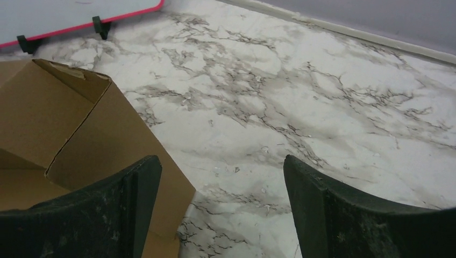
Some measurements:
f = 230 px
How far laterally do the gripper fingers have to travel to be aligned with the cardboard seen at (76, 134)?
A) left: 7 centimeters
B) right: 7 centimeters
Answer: A
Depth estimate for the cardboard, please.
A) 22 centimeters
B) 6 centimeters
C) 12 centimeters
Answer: C
